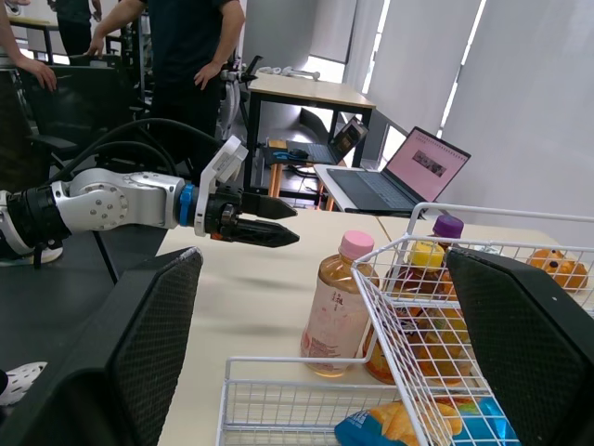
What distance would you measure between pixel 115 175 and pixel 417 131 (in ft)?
3.782

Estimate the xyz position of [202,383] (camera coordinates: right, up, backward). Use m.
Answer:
(-0.093, -0.151, -0.353)

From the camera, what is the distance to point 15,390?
95.2 centimetres

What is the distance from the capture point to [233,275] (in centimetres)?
50.0

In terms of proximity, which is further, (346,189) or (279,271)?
(346,189)

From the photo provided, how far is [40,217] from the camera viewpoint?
35.2 cm

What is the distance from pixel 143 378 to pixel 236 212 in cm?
34.0

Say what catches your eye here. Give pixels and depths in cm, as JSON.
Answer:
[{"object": "open laptop", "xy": [413, 173], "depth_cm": 123.9}]

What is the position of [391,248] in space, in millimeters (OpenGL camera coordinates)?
(63, -14, -249)

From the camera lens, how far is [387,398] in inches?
14.25

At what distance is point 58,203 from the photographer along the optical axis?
14.08 inches

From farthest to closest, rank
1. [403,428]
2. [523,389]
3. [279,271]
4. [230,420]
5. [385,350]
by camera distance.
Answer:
[279,271]
[230,420]
[403,428]
[385,350]
[523,389]

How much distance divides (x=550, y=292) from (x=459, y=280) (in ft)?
0.089

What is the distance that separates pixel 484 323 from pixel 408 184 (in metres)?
1.206

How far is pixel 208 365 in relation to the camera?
1.218 ft

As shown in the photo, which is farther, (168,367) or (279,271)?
(279,271)

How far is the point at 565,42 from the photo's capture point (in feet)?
2.930

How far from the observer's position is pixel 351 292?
0.333 metres
